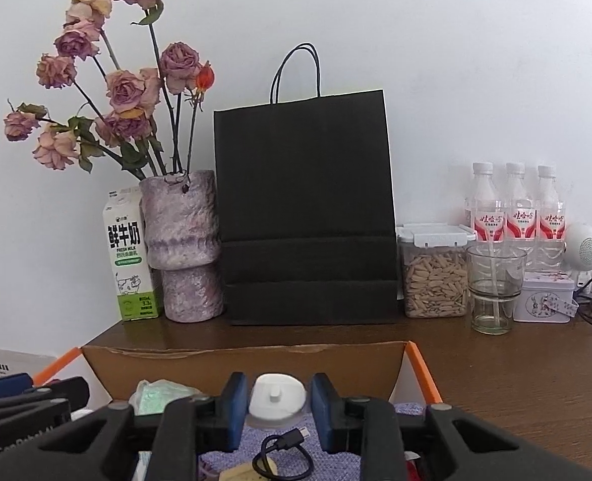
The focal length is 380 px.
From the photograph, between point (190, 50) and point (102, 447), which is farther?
point (190, 50)

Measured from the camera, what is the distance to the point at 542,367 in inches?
13.81

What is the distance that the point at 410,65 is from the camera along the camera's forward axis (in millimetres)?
576

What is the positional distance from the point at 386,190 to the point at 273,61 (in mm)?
316

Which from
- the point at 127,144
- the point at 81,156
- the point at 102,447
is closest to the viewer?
the point at 102,447

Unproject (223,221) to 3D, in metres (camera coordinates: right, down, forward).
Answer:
(-0.109, -0.030, 0.561)

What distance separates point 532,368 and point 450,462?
395 mm

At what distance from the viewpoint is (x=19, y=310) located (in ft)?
2.725

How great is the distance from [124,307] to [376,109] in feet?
1.763

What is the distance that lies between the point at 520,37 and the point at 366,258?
0.517 metres

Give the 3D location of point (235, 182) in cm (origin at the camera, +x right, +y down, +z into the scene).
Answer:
(-9.0, -8.8, 55.3)

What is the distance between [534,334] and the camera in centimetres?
43.6

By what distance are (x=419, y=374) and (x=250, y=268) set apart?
1.155 ft

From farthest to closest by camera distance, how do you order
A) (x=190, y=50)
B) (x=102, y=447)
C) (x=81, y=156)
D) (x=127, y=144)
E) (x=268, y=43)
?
(x=268, y=43)
(x=127, y=144)
(x=81, y=156)
(x=190, y=50)
(x=102, y=447)

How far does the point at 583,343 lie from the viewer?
1.261 ft

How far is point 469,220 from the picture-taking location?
0.562 meters

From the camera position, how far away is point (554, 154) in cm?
55.0

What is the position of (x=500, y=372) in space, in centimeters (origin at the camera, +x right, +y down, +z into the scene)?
(23.4, 14.0, 35.8)

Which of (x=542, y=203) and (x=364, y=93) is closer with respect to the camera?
(x=364, y=93)

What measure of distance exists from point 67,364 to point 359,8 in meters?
0.689

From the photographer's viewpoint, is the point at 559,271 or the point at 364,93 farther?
the point at 559,271

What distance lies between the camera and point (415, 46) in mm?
567

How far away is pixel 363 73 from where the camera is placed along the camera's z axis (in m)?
0.592
